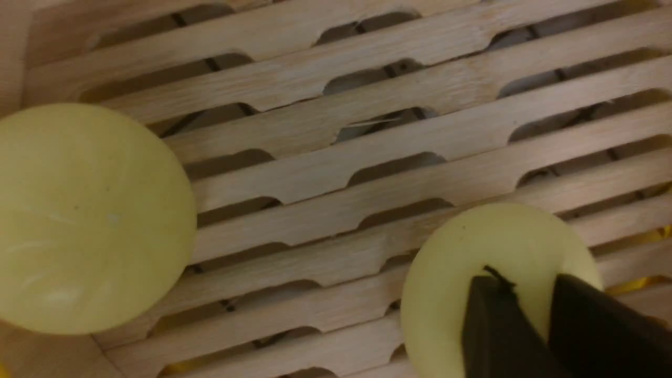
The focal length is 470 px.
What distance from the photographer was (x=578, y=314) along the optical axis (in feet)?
0.324

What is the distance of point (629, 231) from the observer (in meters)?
0.144

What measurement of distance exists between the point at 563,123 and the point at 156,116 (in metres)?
0.122

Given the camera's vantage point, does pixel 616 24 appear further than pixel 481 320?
Yes

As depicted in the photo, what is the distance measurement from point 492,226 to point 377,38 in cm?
6.3

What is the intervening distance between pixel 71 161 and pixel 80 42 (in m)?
0.049

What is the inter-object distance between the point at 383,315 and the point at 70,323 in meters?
0.084

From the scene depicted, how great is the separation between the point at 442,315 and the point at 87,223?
0.275 ft

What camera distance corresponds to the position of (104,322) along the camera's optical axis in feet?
0.366

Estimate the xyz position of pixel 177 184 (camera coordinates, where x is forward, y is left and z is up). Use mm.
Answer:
(120, 41, 3)

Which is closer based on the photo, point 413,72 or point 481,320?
point 481,320

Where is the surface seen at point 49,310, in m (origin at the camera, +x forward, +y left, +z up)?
(0.104, 0.063, -0.025)

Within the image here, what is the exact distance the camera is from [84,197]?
0.103 metres

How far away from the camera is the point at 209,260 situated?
0.143 metres

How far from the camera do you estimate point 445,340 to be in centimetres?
11.6

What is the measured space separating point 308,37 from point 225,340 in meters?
0.093

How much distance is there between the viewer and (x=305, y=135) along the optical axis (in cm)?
13.9

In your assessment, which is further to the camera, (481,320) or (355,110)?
(355,110)

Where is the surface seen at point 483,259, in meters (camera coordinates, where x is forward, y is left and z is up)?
(0.113, -0.035, -0.015)

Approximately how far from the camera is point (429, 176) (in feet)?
0.469

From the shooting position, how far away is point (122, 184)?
4.26 inches
